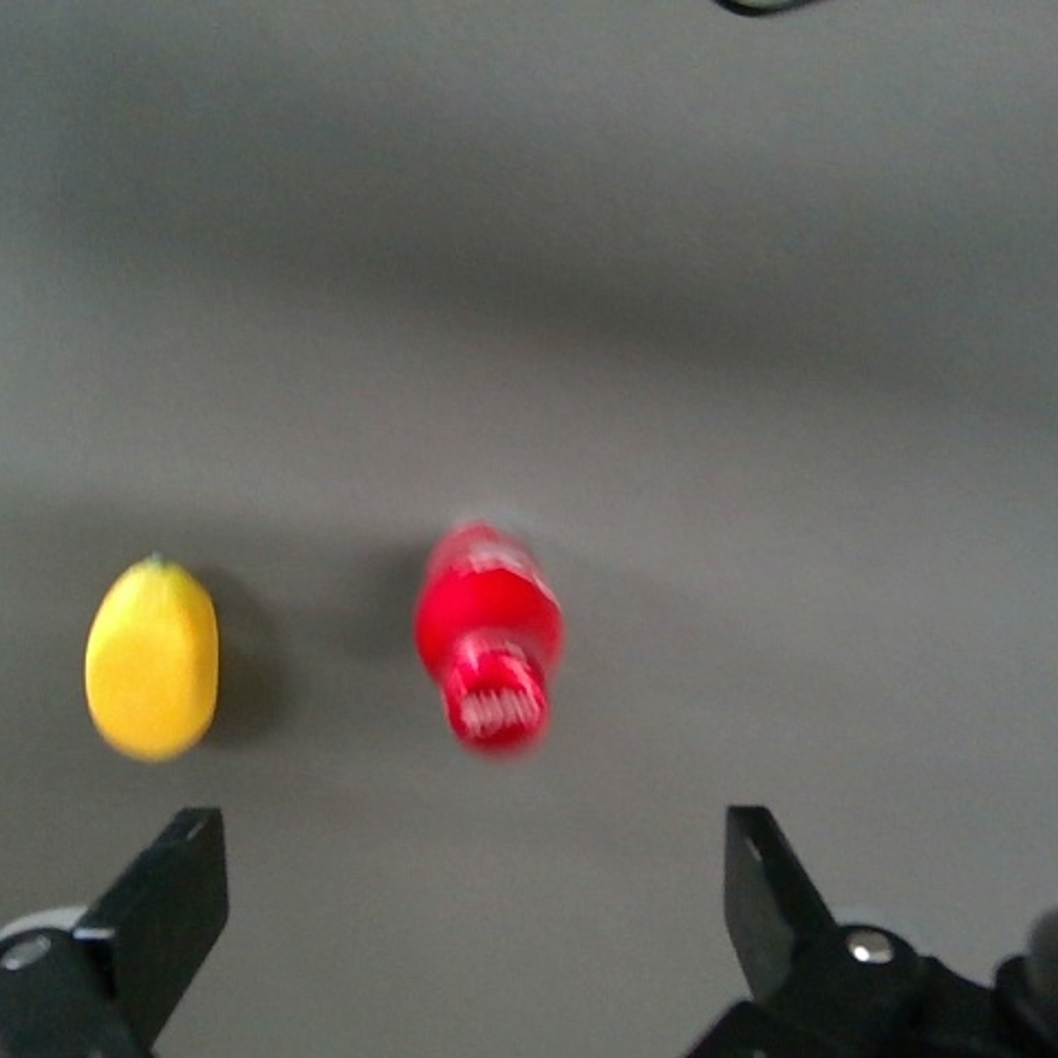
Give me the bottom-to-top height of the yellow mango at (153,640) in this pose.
Its top is 1.7 in up.
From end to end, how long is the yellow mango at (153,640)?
It's 3.4 in long.
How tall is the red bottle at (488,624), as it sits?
It's 7.1 in tall.
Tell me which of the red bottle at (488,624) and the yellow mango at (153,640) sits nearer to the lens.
The red bottle, I think.
